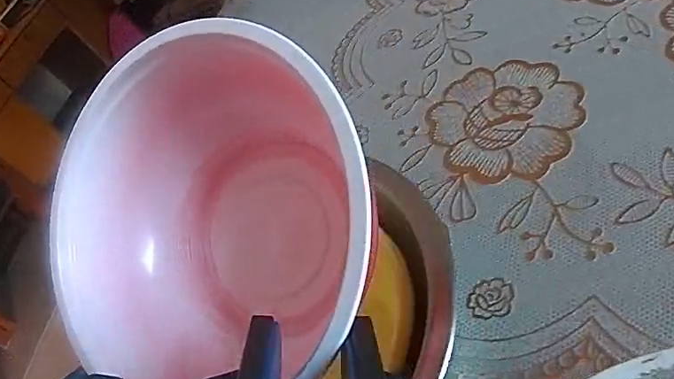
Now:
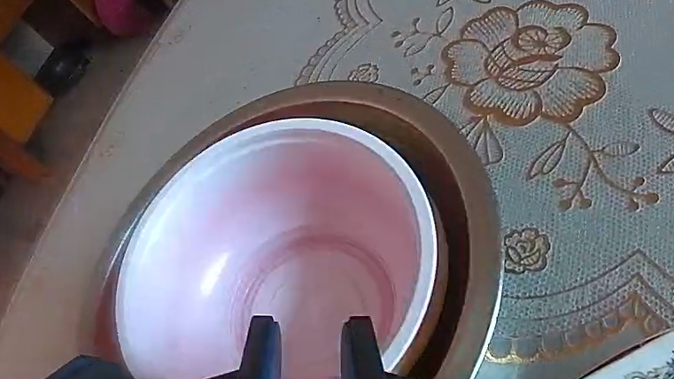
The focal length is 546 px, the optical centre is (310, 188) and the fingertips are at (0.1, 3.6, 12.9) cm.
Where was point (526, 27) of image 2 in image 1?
[502, 87]
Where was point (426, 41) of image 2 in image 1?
[412, 103]
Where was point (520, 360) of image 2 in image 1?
out of view
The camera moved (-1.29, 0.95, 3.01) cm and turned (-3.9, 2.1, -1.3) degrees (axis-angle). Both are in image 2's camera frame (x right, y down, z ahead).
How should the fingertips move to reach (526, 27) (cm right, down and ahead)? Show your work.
Same point in image 1: (502, 87)
Lens distortion: too large to triangulate
Estimated depth ≈ 25.4 cm
Right of the camera ≈ 11.0 cm
Down from the camera ≈ -8.3 cm
From the fingertips = (right, down, depth) - fingertips = (11.0, -8.3, 25.4) - (0.1, 3.6, 12.9) = (10.9, -11.9, 12.5) cm
Would closing now pinch that exact spot? no
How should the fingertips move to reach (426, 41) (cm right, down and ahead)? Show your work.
Same point in image 1: (412, 103)
Lens distortion: too large to triangulate
Estimated depth ≈ 28.3 cm
Right of the camera ≈ 6.3 cm
Down from the camera ≈ -8.0 cm
From the fingertips = (right, down, depth) - fingertips = (6.3, -8.0, 28.3) - (0.1, 3.6, 12.9) = (6.2, -11.6, 15.4) cm
Would closing now pinch that exact spot? no
